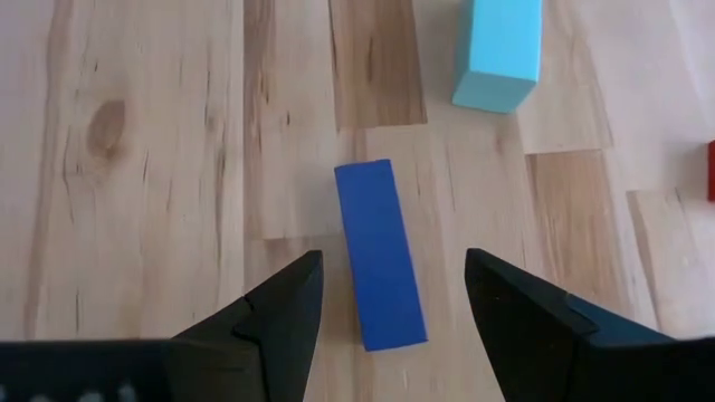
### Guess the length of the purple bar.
approximately 8 cm

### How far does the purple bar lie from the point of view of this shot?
approximately 15 cm

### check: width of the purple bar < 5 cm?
yep

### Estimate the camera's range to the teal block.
approximately 15 cm

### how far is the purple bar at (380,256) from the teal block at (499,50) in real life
approximately 10 cm

